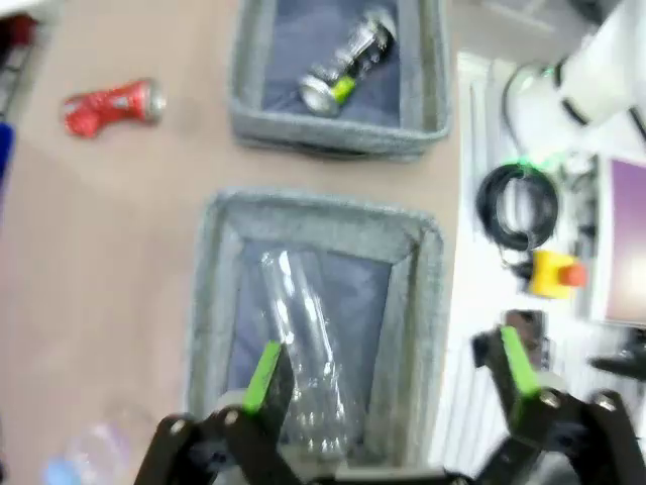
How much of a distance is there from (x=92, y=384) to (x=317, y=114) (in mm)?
405

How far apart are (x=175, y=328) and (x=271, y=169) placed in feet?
0.67

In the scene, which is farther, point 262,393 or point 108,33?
point 108,33

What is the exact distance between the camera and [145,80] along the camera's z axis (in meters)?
0.35

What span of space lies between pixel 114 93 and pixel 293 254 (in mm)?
275

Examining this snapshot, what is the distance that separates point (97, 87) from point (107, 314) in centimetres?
27.3

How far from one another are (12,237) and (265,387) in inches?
16.35

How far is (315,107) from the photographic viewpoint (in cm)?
40.2

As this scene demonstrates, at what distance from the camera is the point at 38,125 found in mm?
339

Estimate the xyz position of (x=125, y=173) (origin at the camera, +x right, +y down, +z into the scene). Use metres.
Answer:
(-0.220, -0.083, 0.362)

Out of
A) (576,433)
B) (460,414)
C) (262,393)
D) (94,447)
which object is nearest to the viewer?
(576,433)

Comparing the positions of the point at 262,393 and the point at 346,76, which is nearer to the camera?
the point at 262,393

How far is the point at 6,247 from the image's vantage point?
32.1 cm

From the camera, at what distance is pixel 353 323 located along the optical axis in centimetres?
39.1

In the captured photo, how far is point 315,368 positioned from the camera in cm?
38.0

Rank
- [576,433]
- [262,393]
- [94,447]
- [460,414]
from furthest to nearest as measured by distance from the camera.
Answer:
[460,414] → [94,447] → [262,393] → [576,433]

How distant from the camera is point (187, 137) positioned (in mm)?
380

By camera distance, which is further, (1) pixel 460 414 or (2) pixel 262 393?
(1) pixel 460 414

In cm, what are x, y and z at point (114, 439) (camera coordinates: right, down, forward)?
(-23.9, 21.9, 33.2)

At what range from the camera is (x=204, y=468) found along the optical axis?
90 millimetres

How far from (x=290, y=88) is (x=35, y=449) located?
0.55 m

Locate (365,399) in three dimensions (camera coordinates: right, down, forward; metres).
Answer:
(0.048, 0.168, 0.382)

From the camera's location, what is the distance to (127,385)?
345mm
